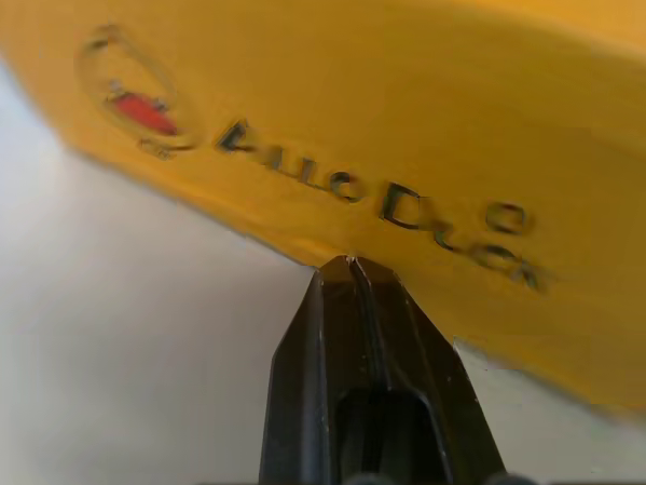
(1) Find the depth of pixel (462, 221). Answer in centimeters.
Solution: Around 6.9 centimeters.
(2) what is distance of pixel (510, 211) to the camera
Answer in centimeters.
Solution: Around 6.3 centimeters.
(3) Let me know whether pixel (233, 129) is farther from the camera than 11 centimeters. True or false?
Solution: False.
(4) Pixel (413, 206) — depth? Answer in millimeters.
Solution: Around 71 millimeters.
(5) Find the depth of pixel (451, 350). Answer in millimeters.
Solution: Around 65 millimeters.
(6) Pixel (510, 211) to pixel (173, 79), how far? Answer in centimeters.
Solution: Around 5.9 centimeters.
